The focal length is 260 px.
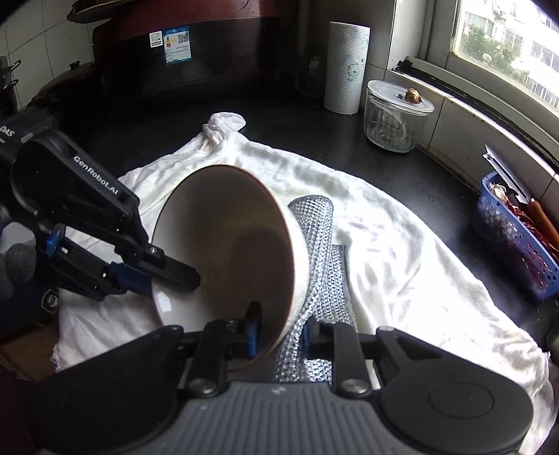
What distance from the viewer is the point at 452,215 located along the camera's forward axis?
0.250 meters

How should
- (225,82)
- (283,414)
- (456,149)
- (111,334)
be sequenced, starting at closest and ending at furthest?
(283,414) < (111,334) < (456,149) < (225,82)

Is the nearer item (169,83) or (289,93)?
(169,83)

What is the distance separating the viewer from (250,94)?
1.471ft

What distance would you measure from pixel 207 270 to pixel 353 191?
0.561ft

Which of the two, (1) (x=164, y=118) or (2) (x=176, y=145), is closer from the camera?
(2) (x=176, y=145)

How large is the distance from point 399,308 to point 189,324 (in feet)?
0.475

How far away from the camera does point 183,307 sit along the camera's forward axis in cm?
14.6

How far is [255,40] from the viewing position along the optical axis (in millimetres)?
353

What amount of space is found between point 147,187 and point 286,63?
401mm

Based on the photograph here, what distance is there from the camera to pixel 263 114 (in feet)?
1.273

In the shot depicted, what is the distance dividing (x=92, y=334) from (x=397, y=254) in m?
0.259

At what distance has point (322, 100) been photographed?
0.443 m

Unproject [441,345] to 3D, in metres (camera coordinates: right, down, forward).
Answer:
(0.119, 0.071, 0.156)

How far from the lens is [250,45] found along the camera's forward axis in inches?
14.03

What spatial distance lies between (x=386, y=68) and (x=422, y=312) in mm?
392

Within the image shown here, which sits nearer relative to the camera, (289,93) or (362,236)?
(362,236)

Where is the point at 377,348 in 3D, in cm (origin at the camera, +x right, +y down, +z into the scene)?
(3.3, 3.4, 8.0)

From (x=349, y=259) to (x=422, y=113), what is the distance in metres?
0.226

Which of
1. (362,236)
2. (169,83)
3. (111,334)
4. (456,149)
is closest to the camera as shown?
(111,334)

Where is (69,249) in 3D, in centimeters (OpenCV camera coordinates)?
(-14.3, 0.1, 13.5)

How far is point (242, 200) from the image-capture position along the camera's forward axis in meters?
0.129

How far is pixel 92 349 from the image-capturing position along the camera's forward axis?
0.150 meters
